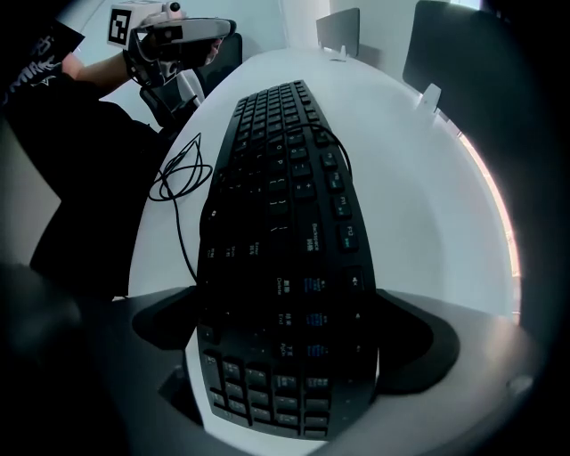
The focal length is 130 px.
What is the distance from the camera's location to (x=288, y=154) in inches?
4.90

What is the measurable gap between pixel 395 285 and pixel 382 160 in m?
0.12

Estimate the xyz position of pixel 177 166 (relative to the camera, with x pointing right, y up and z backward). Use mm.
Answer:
(-192, 108, -192)

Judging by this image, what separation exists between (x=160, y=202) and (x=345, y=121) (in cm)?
30.2

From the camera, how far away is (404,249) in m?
0.09

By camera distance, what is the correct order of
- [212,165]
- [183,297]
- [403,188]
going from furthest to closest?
[212,165] > [403,188] > [183,297]

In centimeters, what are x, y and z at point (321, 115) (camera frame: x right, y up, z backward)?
(4.6, 14.0, -13.8)

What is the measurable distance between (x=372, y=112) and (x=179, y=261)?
336mm

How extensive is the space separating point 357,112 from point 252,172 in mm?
189

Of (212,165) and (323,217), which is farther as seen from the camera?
(212,165)

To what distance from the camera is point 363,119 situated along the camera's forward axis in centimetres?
14.6

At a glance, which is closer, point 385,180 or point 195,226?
point 385,180

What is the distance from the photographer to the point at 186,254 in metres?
0.12

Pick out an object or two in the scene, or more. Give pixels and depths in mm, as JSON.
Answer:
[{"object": "keyboard", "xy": [280, 205], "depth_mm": 109}]

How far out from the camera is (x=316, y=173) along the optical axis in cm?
11.4

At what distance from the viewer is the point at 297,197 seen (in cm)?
10.8

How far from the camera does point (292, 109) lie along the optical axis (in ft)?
0.48

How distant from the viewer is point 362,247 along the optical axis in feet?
0.30
